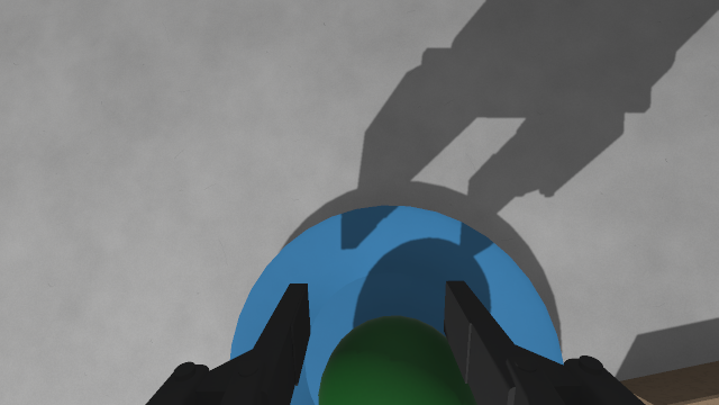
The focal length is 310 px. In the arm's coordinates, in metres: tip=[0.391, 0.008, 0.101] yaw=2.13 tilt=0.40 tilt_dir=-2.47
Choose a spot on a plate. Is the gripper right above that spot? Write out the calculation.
Plate: at (391, 280)
Going straight down, the gripper lands at: (377, 292)
Error right in the image: about 0.008 m
Error up in the image: about 0.006 m
Image right, in the arm's axes = (cos(yaw), sin(yaw)) = (cos(2.13), sin(2.13)) = (-0.531, 0.848)
Image up, in the arm's axes = (-sin(yaw), cos(yaw)) = (-0.848, -0.531)
Move = error right * image right + error up * image up = 0.008 * (-0.531, 0.848) + 0.006 * (-0.848, -0.531) = (-0.009, 0.004) m
New position = tip + move = (0.391, 0.008) + (-0.009, 0.004) = (0.382, 0.012) m
Length of the move = sqrt((-0.009)^2 + 0.004^2) = 0.010 m
Lined up (within 0.02 m)? 0.010 < 0.02, so yes
